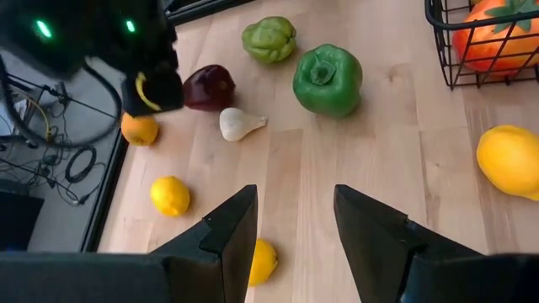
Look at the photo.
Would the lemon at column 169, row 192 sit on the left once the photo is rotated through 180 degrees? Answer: no
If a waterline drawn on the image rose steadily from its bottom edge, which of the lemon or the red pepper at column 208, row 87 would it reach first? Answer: the lemon
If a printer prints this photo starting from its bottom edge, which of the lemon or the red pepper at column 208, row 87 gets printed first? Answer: the lemon
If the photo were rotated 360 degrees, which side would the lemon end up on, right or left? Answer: left
